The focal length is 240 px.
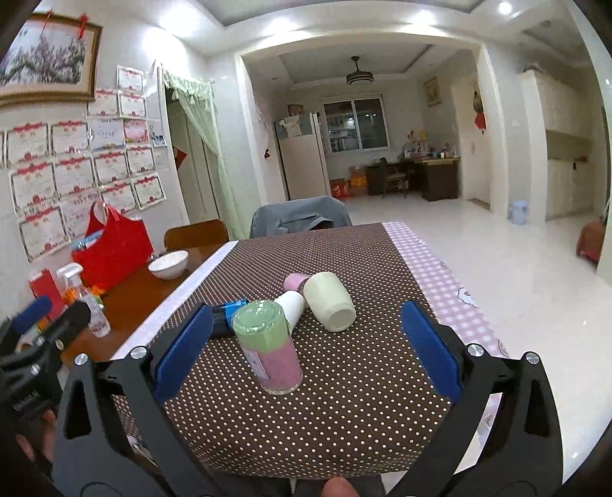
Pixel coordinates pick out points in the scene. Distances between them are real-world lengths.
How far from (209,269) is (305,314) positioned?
0.441m

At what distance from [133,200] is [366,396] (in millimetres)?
1481

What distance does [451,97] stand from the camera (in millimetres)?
2954

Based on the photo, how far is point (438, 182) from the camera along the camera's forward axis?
3474 millimetres

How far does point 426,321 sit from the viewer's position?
0.085m

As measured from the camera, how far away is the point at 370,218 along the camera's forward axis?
129.67 inches

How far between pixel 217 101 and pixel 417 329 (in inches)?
112.51

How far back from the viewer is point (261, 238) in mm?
971

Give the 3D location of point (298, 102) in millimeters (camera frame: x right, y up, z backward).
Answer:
(-194, 2889, -4490)

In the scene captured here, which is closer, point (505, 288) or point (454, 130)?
point (505, 288)

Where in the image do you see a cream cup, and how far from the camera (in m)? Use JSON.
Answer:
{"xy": [330, 306], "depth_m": 0.377}

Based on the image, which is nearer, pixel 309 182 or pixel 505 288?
pixel 505 288

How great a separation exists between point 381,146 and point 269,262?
15.838 feet

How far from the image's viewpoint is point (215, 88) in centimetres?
217.2

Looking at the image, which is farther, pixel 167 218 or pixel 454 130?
pixel 454 130

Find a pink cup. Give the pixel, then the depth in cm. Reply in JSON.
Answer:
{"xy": [293, 282], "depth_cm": 48.6}

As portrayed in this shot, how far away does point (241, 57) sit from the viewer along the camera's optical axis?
2.073 m

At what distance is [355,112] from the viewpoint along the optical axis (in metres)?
4.571

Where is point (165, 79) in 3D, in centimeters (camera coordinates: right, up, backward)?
(-114.0, 126.3, -132.4)
